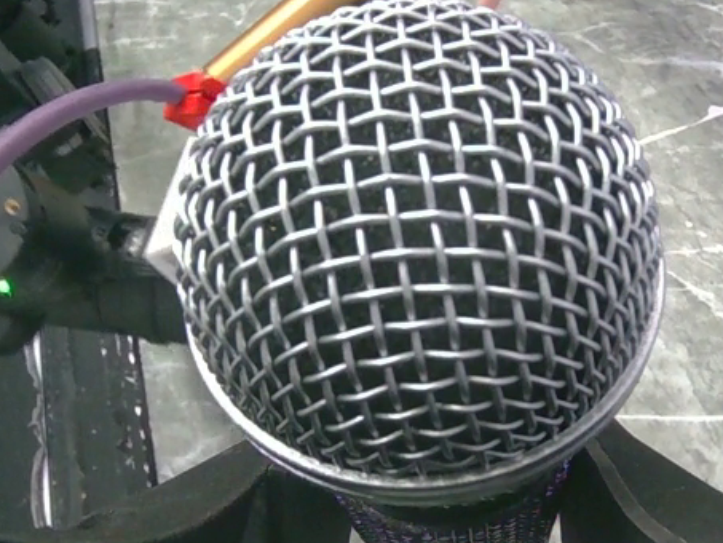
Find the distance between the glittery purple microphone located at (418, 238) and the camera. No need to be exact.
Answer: I'd estimate 65 millimeters.
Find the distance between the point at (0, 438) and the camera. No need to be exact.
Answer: I'd estimate 476 millimeters.
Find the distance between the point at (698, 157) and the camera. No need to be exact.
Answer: I'd estimate 429 millimeters.
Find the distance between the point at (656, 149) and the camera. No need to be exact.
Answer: I'd estimate 441 millimeters.
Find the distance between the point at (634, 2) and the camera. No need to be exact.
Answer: I'd estimate 501 millimeters.
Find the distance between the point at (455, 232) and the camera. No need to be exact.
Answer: I'd estimate 65 millimeters.
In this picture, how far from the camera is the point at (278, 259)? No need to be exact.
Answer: The depth is 69 millimeters.
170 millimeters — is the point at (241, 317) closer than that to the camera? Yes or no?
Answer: yes
